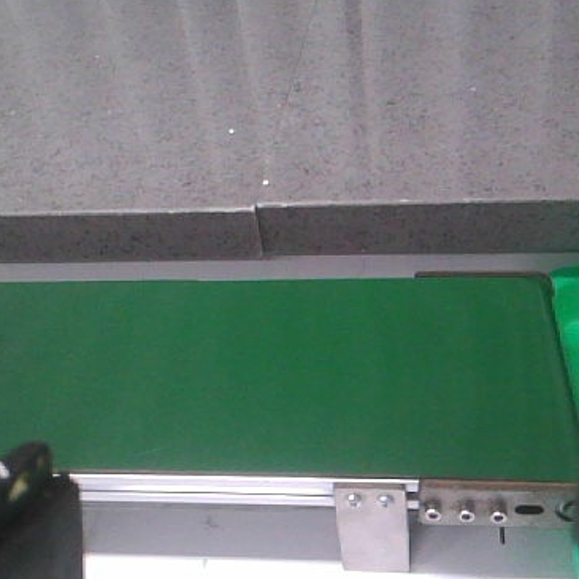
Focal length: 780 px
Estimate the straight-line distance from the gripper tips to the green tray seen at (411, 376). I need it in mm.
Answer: My estimate: 296 millimeters.
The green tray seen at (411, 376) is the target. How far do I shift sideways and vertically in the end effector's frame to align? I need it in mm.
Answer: It's 50 millimeters right and 120 millimeters down.
